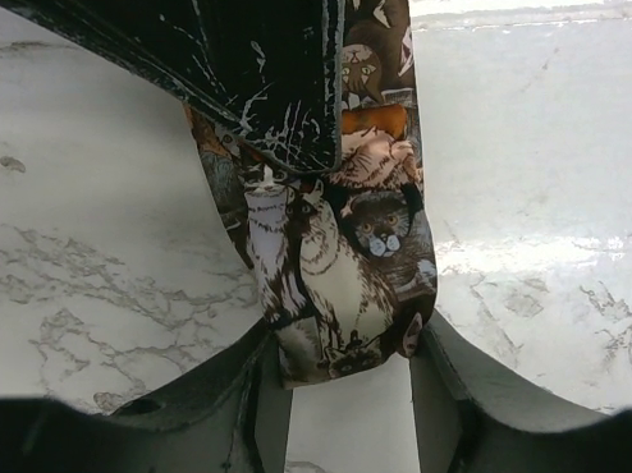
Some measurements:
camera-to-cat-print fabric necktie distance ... 109 mm
